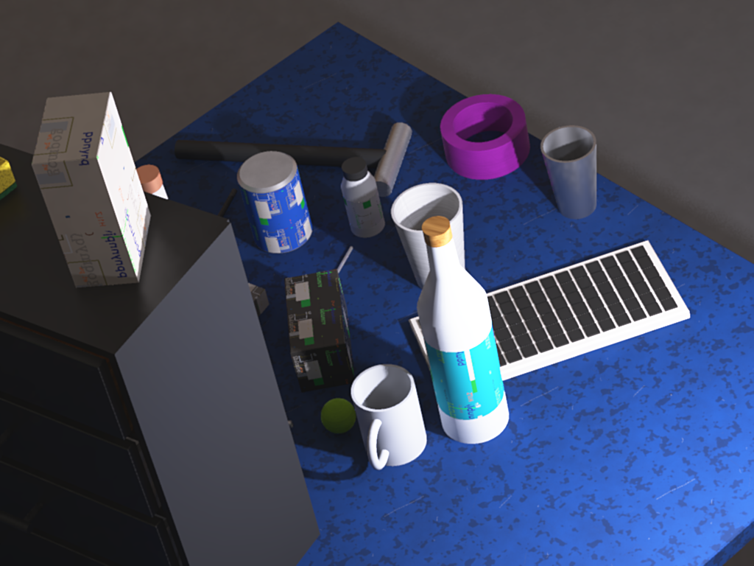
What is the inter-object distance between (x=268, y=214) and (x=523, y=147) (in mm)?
337

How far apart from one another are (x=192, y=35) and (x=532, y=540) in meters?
2.18

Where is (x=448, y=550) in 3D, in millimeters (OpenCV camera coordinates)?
(76, 287, 2501)

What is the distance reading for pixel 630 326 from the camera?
2671 mm

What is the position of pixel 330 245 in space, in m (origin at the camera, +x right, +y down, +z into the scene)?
(-0.058, -0.046, 2.871)

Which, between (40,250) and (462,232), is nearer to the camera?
(40,250)

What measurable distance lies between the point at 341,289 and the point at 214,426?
1.581ft

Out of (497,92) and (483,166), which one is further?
(497,92)

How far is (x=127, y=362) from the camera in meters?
2.14

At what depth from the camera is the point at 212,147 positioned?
3.00 meters

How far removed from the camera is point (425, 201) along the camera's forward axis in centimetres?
276.3

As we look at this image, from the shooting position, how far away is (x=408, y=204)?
275.6cm

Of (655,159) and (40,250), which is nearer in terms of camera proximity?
(40,250)

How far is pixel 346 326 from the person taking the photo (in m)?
2.72

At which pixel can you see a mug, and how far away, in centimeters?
(389, 416), 254.2 centimeters

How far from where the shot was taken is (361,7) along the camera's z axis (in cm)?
445.1

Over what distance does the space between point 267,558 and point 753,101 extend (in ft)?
6.20

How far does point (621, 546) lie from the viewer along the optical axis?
246.6cm
